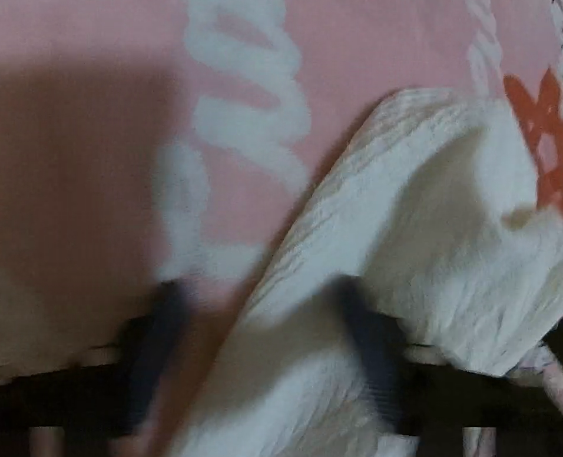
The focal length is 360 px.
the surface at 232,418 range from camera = 9.7 centimetres
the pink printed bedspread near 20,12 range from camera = 6.6 centimetres
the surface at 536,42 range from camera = 21.3 centimetres
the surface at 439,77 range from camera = 15.0 centimetres
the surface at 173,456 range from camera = 9.9 centimetres
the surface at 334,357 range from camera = 10.9 centimetres
